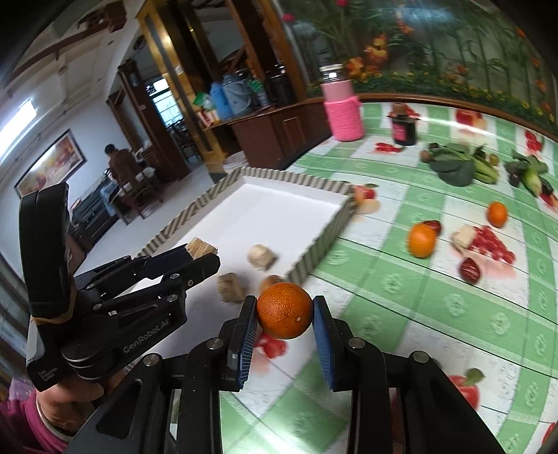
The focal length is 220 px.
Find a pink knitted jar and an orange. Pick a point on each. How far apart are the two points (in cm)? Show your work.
Pink knitted jar: pixel (344, 114), depth ≈ 39.0 cm
Orange: pixel (283, 306), depth ≈ 10.5 cm
Difference across the image ≈ 34.9 cm
Depth difference = 39.0 − 10.5 = 28.5 cm
Straight-line distance = √(difference across the image² + depth difference²) = √(34.9² + 28.5²) = 45.1 cm
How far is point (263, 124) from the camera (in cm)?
131.8
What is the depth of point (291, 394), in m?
0.145
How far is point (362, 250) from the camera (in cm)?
22.4
